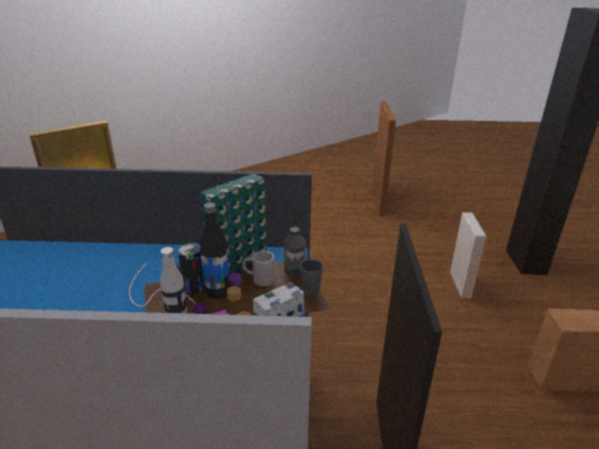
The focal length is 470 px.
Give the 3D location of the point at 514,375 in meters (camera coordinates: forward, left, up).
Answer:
(2.232, -1.014, -0.713)

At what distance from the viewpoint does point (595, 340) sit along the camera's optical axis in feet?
6.565

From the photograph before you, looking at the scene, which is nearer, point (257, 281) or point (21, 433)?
point (21, 433)

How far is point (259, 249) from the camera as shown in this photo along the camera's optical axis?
158.2 cm

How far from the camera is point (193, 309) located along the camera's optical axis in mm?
1345

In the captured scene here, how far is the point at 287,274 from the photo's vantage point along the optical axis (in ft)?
5.044

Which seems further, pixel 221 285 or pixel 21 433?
pixel 221 285

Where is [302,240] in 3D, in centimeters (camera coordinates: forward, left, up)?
(149.4, -1.0, -5.2)

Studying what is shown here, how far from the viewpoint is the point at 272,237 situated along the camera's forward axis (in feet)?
6.207

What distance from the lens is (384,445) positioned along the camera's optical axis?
6.089ft

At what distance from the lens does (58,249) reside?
166.0 cm

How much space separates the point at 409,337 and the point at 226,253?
0.613 meters

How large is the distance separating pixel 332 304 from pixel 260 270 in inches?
50.67

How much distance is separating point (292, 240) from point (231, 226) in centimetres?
19.4

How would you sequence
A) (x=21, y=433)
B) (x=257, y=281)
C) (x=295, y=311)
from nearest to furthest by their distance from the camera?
(x=21, y=433) < (x=295, y=311) < (x=257, y=281)

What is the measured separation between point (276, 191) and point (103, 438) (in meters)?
1.072

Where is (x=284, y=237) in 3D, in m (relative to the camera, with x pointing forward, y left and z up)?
(1.890, 0.058, -0.050)

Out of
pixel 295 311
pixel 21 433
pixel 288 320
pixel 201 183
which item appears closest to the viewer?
pixel 288 320

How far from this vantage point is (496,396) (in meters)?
2.127

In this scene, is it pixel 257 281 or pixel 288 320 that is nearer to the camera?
pixel 288 320

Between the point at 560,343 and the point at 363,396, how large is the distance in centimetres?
87.0

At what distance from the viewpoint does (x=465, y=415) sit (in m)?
2.034

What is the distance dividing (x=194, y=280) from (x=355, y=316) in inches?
53.56
